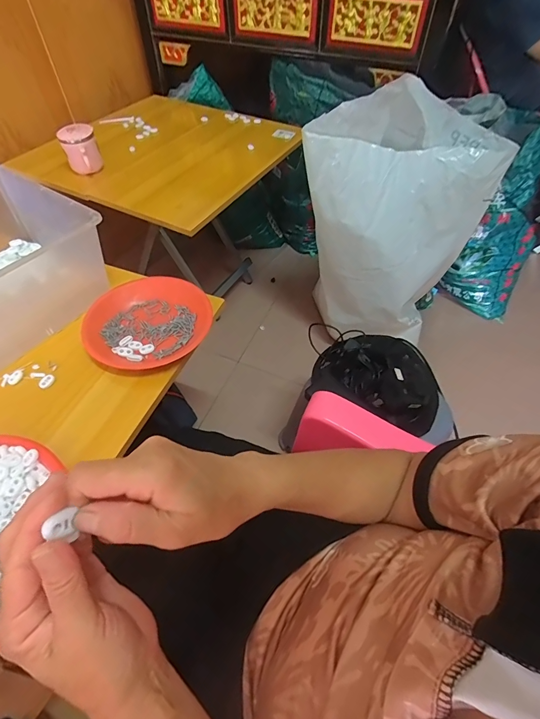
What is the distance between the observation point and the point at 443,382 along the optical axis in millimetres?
1889

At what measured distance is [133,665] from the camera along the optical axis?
21.5 cm

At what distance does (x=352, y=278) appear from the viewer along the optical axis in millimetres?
951

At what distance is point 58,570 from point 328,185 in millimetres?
824

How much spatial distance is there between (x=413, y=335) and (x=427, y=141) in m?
0.47

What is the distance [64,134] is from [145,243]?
32.8 cm

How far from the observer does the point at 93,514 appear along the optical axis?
0.21 m

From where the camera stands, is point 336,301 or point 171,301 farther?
point 336,301

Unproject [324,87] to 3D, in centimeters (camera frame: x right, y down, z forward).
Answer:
(14.7, -73.5, 97.2)

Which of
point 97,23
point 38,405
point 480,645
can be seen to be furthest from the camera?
point 97,23

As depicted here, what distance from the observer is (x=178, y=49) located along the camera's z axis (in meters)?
1.09

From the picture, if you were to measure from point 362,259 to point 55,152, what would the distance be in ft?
2.70

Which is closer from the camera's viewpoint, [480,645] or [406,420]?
[480,645]

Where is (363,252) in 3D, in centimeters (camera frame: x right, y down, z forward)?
(23.3, -26.7, 89.5)

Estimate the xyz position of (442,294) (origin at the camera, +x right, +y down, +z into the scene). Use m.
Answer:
(0.594, -0.223, 1.237)

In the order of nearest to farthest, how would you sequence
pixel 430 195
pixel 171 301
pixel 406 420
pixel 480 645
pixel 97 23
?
pixel 480 645 < pixel 171 301 < pixel 406 420 < pixel 430 195 < pixel 97 23

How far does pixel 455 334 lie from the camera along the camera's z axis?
1568 millimetres

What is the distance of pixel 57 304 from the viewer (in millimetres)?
641

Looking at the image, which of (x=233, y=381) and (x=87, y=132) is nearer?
(x=87, y=132)

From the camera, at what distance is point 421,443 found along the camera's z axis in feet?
1.57

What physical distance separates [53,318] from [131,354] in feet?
0.67

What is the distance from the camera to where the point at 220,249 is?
126.0cm

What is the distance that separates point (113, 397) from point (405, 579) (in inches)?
16.56
